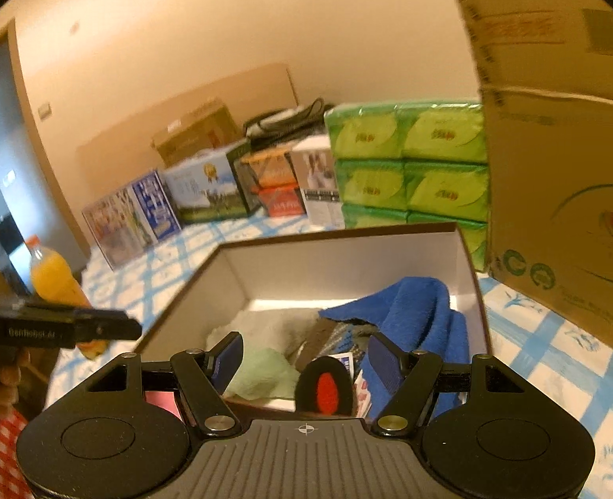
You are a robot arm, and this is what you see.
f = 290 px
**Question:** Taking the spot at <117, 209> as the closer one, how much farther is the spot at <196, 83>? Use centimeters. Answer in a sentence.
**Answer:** The spot at <196, 83> is 61.1 centimetres farther back.

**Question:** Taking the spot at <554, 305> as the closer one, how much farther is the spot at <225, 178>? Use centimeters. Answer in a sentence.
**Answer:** The spot at <225, 178> is 47.7 centimetres farther back.

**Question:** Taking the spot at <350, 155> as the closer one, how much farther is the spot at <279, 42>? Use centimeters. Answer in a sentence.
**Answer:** The spot at <279, 42> is 96.1 centimetres farther back.

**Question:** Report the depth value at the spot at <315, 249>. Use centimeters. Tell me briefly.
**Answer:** Around 37.4 centimetres.

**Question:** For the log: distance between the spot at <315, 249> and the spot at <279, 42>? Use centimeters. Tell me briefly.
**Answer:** Around 160.0 centimetres.

